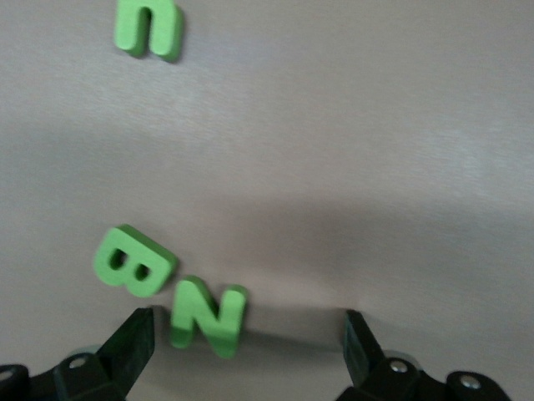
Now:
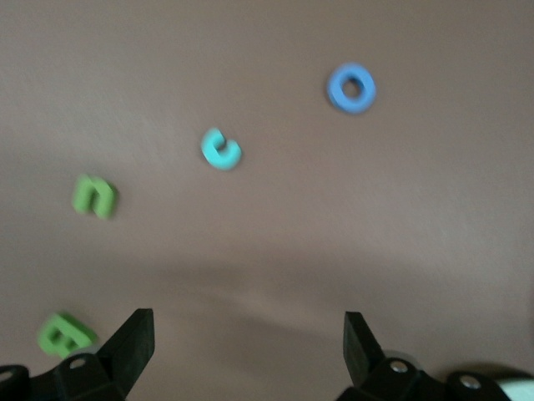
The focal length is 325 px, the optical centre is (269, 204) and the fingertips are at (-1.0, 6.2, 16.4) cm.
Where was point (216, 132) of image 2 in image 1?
out of view
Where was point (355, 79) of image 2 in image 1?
out of view
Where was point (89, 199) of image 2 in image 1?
[143, 25]
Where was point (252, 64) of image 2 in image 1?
out of view
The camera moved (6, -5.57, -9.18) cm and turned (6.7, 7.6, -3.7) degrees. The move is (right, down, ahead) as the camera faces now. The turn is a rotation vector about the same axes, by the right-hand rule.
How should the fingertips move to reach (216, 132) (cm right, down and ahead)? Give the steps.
In image 1: out of view, so can't triangulate
Estimated depth ≈ 22.3 cm
Right of the camera = (x − centre x) × depth ÷ focal length = (216 − 269) × 22.3 ÷ 325 = -3.6 cm
Down from the camera = (y − centre y) × depth ÷ focal length = (132 − 204) × 22.3 ÷ 325 = -4.9 cm
Offset = (right, down, depth) − fingertips = (-3.6, -4.9, 22.3) − (-1.0, 6.2, 16.4) = (-2.6, -11.1, 5.9) cm
Between the fingers? no
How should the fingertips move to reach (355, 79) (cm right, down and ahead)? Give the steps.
In image 1: out of view, so can't triangulate
Estimated depth ≈ 23.8 cm
Right of the camera = (x − centre x) × depth ÷ focal length = (355 − 269) × 23.8 ÷ 325 = 6.3 cm
Down from the camera = (y − centre y) × depth ÷ focal length = (79 − 204) × 23.8 ÷ 325 = -9.2 cm
Offset = (right, down, depth) − fingertips = (6.3, -9.2, 23.8) − (-1.0, 6.2, 16.4) = (7.3, -15.4, 7.4) cm
Between the fingers? no
